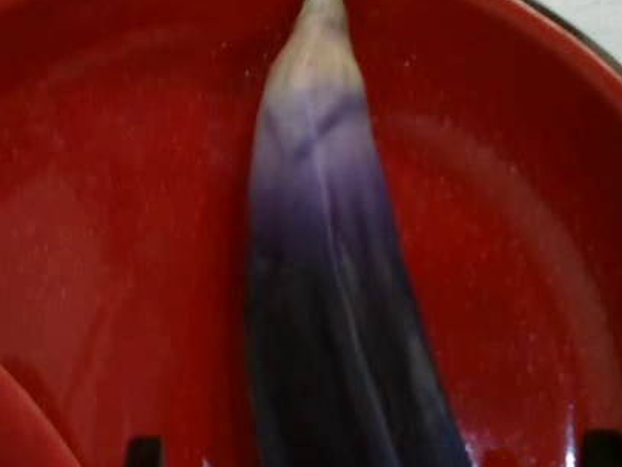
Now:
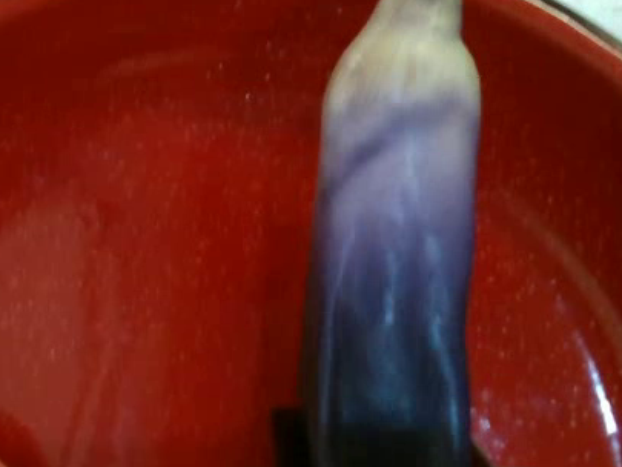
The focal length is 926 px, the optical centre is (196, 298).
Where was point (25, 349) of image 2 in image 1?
[39, 290]
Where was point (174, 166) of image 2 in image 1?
[179, 132]
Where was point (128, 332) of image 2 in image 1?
[132, 277]
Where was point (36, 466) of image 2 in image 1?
[44, 393]
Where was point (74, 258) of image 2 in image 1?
[87, 211]
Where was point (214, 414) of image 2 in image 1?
[206, 351]
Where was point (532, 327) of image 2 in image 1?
[493, 283]
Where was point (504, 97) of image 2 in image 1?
[472, 74]
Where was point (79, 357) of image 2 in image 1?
[87, 298]
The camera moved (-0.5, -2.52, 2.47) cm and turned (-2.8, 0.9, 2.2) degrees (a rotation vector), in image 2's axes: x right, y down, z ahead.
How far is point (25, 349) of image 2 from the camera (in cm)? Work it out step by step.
Same point in image 1: (39, 290)
Lens distortion: small
Corrected for the turn = (39, 290) rotated by (2.8, -0.9, -2.2) degrees = (23, 251)
Parallax in y = 251 - 349 = -98 px
Pixels from centre = 251 - 298 = -47 px
Depth = (focal length * move down - pixels from centre * move ahead) / parallax = (926 * (-2.52) - (-47) * 2.47) / (-98) = (-2333.52 - (-116.09)) / (-98) = -2217.43 / (-98) = 22.6 cm
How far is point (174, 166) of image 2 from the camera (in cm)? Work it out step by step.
Same point in image 1: (179, 132)
Lens distortion: small
Corrected for the turn = (179, 132) rotated by (2.8, -0.9, -2.2) degrees = (157, 86)
Parallax in y = 86 - 166 = -80 px
Pixels from centre = 86 - 298 = -212 px
Depth = (focal length * move down - pixels from centre * move ahead) / parallax = (926 * (-2.52) - (-212) * 2.47) / (-80) = (-2333.52 - (-523.64)) / (-80) = -1809.88 / (-80) = 22.6 cm
